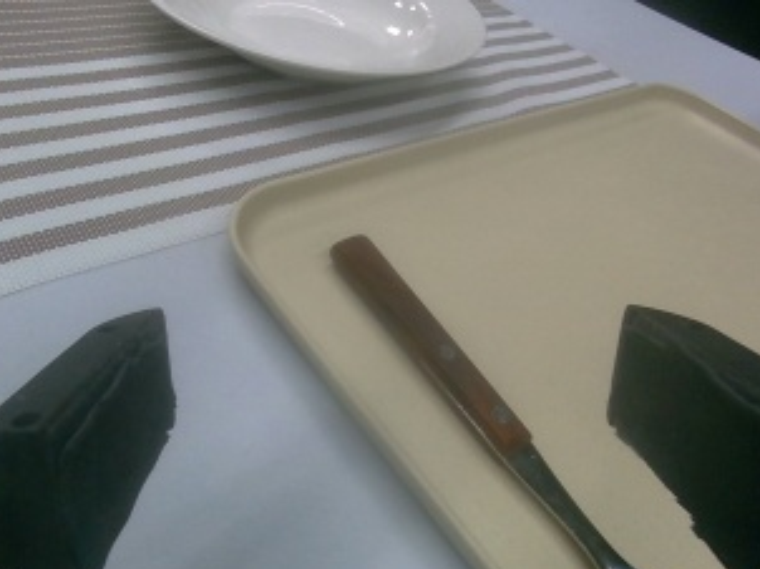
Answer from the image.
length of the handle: 9.8 cm
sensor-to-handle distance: 20.8 cm
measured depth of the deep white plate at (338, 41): 35.6 cm
